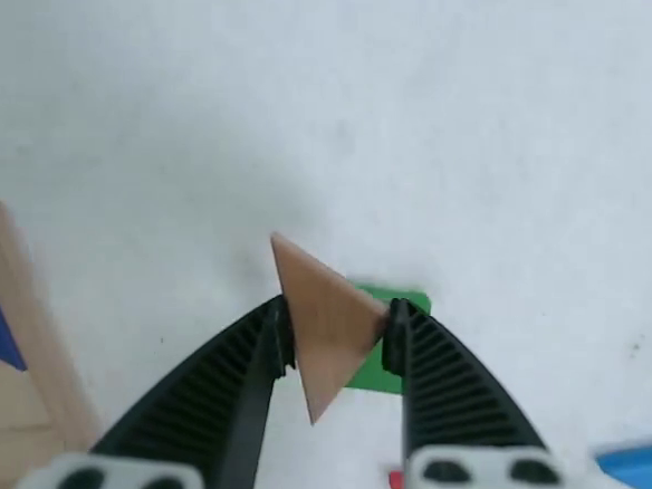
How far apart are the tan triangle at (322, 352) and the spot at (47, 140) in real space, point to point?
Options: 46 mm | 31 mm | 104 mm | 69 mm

104 mm

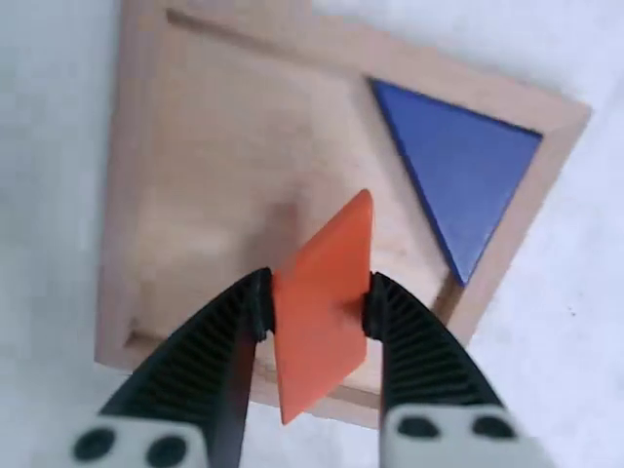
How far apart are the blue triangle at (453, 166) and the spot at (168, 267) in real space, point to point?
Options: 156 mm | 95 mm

95 mm

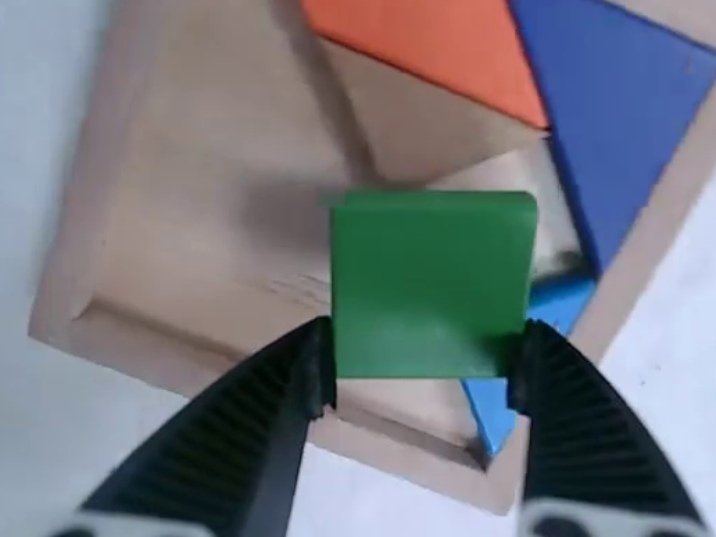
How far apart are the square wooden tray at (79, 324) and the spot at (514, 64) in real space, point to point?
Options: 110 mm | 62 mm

110 mm

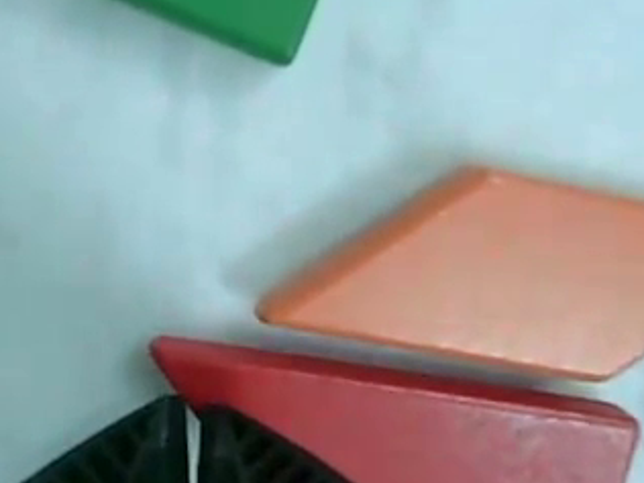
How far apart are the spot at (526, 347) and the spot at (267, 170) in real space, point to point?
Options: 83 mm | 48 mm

48 mm

